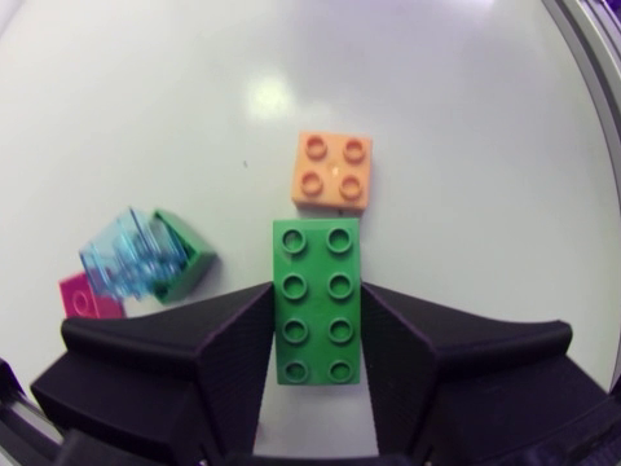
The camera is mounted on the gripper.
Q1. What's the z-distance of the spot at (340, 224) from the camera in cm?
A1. The spot at (340, 224) sits about 11 centimetres away.

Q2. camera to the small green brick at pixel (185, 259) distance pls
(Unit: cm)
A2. That's 11 centimetres.

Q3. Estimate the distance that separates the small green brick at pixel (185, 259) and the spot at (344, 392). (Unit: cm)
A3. Around 10 centimetres.

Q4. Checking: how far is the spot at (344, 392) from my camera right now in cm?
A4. Roughly 13 centimetres.

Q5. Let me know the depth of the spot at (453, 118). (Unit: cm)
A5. Close to 13 centimetres.

